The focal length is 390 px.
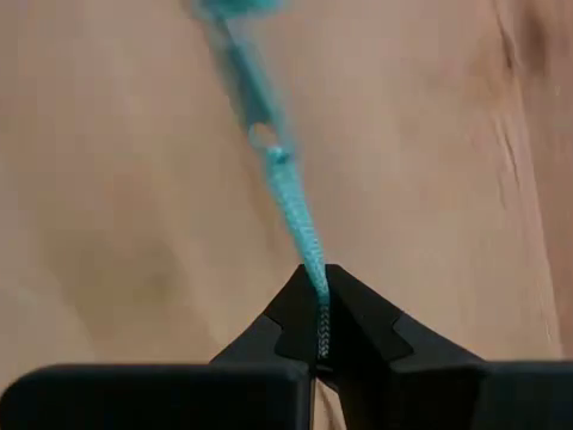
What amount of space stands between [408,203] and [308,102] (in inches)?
1.94

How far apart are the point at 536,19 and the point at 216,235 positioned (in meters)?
0.126

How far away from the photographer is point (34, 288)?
0.452ft

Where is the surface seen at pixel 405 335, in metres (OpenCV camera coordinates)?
(0.020, 0.020, 0.065)

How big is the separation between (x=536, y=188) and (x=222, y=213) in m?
0.111

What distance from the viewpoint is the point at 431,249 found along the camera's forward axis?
14.0cm

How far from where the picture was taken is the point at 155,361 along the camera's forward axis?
14.7 cm

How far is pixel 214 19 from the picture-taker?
11.9cm

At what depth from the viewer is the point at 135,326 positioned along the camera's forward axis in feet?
0.470

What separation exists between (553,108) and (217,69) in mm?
112

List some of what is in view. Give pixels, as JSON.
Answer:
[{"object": "thin teal cord", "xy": [315, 281]}]

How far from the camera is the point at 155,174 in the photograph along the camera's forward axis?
13.0 cm

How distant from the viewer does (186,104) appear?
124mm

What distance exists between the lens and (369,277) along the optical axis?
14.2 cm

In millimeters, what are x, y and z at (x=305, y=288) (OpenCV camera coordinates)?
(4, 17, 87)
